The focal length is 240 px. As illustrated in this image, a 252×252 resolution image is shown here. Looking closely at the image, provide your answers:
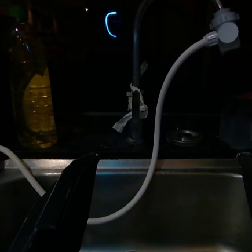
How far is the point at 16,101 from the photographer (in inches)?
18.75

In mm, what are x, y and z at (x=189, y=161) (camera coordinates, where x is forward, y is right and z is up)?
(449, 124, -68)

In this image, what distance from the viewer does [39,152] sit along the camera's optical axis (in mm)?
470

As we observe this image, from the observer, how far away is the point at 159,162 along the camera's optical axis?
0.450 meters

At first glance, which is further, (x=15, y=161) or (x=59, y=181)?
(x=15, y=161)

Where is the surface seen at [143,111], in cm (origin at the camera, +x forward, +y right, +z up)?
(43.5, 3.2, 2.8)

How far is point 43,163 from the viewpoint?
18.13 inches

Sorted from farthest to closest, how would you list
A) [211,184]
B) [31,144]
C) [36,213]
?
[31,144]
[211,184]
[36,213]

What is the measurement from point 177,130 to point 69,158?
0.231 meters

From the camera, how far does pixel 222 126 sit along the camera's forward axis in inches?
18.92

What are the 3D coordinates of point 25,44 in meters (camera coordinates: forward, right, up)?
(0.432, -0.175, 0.143)

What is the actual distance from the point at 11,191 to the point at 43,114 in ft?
0.488

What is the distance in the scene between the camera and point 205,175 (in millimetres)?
432

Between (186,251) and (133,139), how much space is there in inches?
9.91

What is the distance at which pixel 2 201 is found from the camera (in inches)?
16.32

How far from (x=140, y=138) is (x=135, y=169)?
6.8cm

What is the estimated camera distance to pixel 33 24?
43.5cm

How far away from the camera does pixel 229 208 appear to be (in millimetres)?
438

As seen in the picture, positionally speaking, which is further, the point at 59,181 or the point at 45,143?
the point at 45,143

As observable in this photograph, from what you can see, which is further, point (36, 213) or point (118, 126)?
point (118, 126)

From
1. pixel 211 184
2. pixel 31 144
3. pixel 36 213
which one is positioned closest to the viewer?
pixel 36 213

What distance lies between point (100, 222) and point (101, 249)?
84mm

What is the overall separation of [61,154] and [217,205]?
1.036 feet
